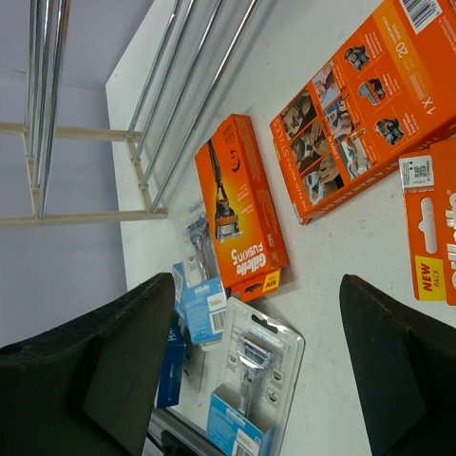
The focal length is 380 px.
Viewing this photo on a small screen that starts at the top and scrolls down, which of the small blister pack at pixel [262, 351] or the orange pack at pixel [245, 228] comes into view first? the orange pack
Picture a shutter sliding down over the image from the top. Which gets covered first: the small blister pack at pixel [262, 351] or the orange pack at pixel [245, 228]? the orange pack
